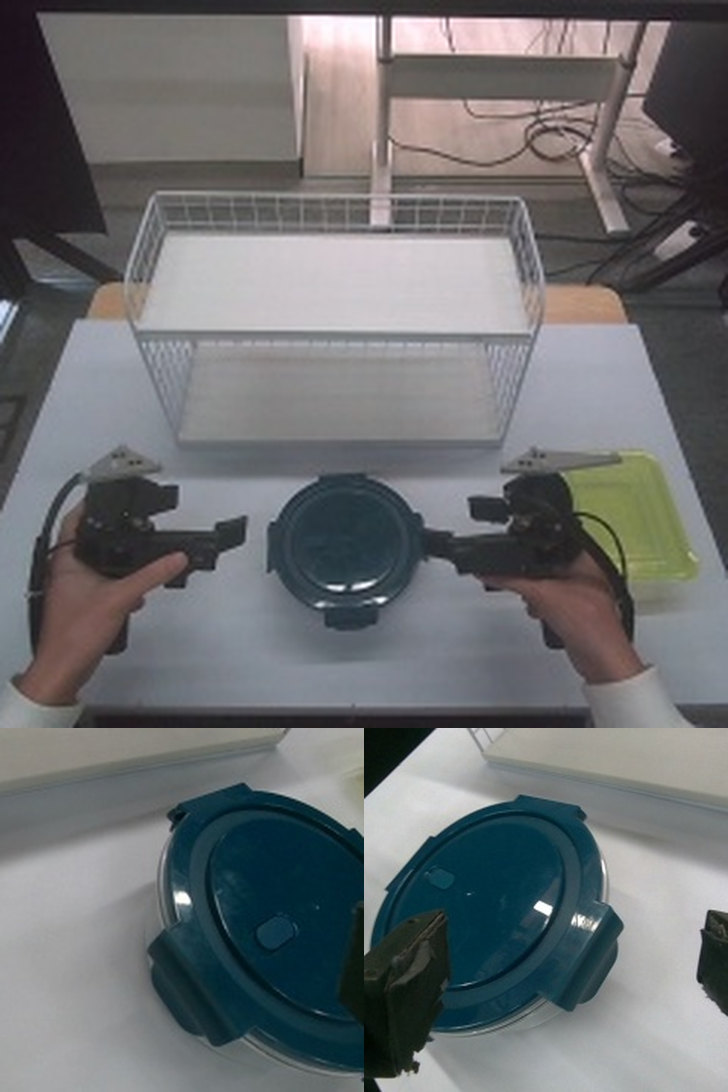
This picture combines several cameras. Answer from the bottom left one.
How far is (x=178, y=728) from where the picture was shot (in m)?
0.34

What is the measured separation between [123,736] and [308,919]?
0.19m

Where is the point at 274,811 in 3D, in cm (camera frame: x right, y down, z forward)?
(4.8, -5.2, 24.1)

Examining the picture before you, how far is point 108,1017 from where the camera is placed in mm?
213

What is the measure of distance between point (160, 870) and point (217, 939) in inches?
1.55

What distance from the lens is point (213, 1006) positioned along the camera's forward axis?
0.539 feet

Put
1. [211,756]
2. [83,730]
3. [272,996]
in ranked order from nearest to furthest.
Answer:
[272,996]
[83,730]
[211,756]

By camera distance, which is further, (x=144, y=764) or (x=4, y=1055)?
(x=144, y=764)

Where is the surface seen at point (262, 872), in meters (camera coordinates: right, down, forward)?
(0.036, -0.017, 0.209)

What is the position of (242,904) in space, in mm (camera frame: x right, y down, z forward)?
(25, -2, 193)

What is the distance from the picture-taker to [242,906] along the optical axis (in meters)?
0.19

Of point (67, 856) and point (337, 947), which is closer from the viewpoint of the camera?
point (337, 947)

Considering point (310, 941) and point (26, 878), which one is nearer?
point (310, 941)

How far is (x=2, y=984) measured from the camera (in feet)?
0.64

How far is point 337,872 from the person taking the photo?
0.23m

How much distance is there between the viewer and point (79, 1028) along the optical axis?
203 mm

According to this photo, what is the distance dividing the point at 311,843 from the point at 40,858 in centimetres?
15.0

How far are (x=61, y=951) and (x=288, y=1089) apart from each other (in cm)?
14.4

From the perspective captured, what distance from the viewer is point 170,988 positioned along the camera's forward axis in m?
0.18

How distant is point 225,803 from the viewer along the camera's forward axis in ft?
0.74

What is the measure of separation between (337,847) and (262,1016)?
118mm

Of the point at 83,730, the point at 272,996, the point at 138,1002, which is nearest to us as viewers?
the point at 272,996

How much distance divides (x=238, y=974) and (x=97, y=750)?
19.4cm
